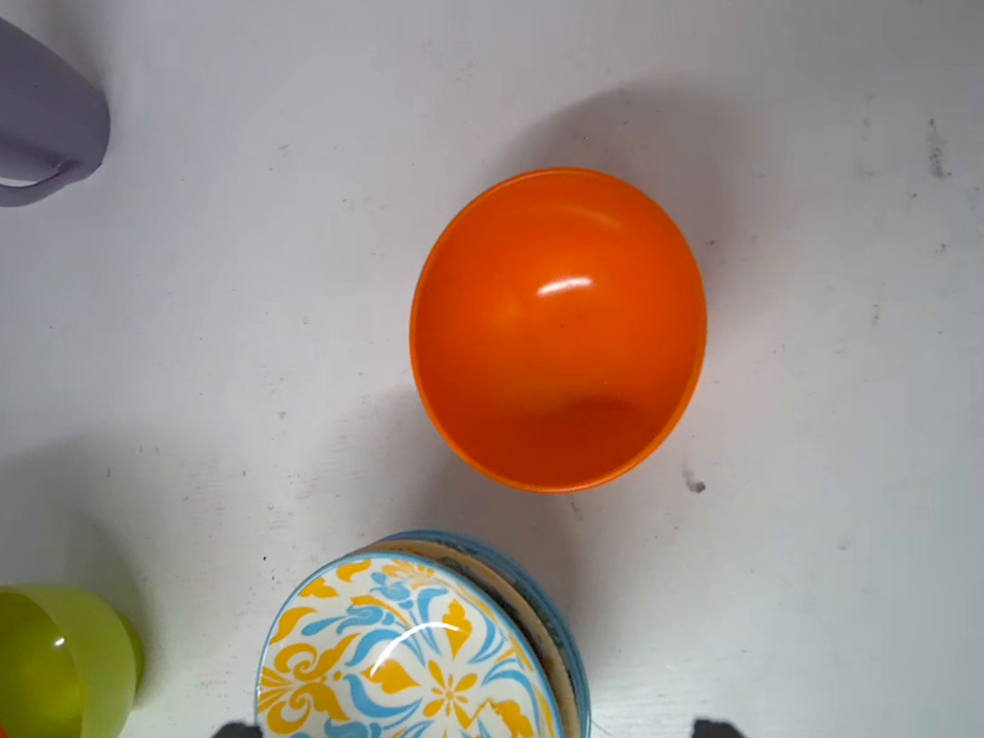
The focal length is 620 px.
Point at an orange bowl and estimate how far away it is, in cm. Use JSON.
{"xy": [560, 287], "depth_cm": 26.8}
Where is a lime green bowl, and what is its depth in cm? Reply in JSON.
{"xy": [42, 657], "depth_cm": 37.3}
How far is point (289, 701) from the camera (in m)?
0.24
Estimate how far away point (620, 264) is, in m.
0.25
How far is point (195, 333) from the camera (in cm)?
35.9
